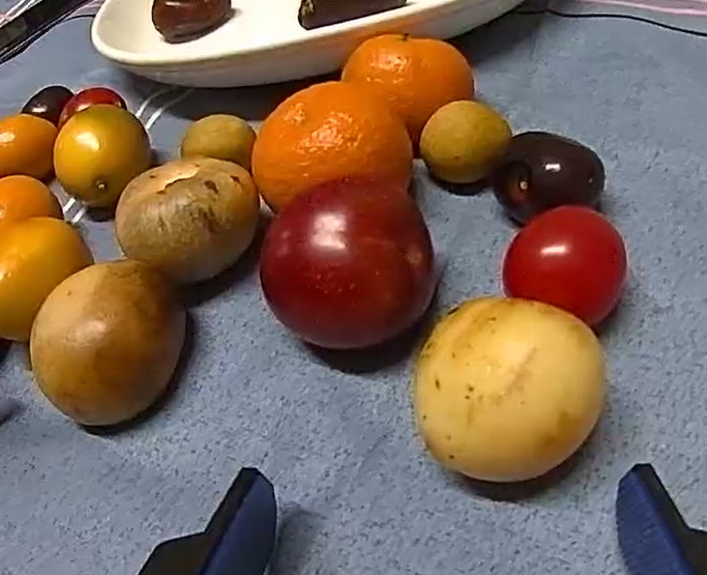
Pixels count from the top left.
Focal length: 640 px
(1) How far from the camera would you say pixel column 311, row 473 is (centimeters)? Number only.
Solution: 13.7
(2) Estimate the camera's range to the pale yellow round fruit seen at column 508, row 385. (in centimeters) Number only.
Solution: 10.7
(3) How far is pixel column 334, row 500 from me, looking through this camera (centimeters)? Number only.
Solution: 13.1
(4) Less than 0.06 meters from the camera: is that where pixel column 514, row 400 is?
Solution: no
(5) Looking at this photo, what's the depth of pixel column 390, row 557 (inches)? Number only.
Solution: 4.7
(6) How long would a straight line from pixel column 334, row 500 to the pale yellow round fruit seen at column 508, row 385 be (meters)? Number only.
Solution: 0.048
